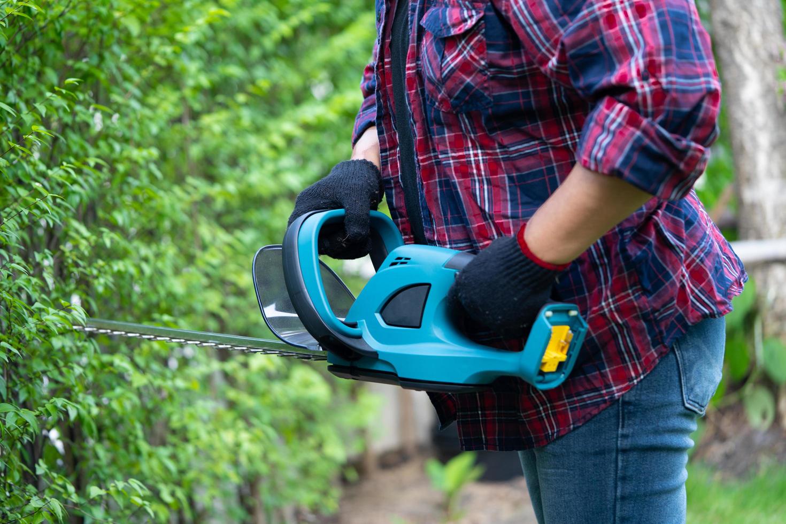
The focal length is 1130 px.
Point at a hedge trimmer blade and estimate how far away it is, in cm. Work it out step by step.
Position in the image: (199, 339)
Opposite edges: (74, 328), (326, 356)
Span in the image = √((326 − 74)² + (356 − 328)²) = 254 px
Actual span ≈ 38.9 cm
Distance from the camera = focal length × actual span ÷ span in the image = 1130 × 38.9 ÷ 254 = 173.1 cm
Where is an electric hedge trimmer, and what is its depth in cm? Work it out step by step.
Position in the image: (380, 316)
Opposite edges: (78, 328), (581, 343)
Span in the image = √((581 − 78)² + (343 − 328)²) = 503 px
Actual span ≈ 67.4 cm
Distance from the camera = focal length × actual span ÷ span in the image = 1130 × 67.4 ÷ 503 = 151.4 cm
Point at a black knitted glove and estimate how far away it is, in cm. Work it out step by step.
Position in the image: (501, 289)
Opposite edges: (449, 307), (563, 266)
Span in the image = √((563 − 449)² + (307 − 266)²) = 121 px
Actual span ≈ 14.9 cm
Distance from the camera = focal length × actual span ÷ span in the image = 1130 × 14.9 ÷ 121 = 139.1 cm
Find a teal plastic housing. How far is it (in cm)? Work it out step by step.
Position in the image: (434, 328)
Opposite edges: (300, 266), (567, 375)
Span in the image = √((567 − 300)² + (375 − 266)²) = 288 px
Actual span ≈ 37.7 cm
Distance from the camera = focal length × actual span ÷ span in the image = 1130 × 37.7 ÷ 288 = 147.9 cm
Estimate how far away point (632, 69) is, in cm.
127.5
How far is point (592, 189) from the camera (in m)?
1.31
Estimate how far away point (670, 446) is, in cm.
142.8
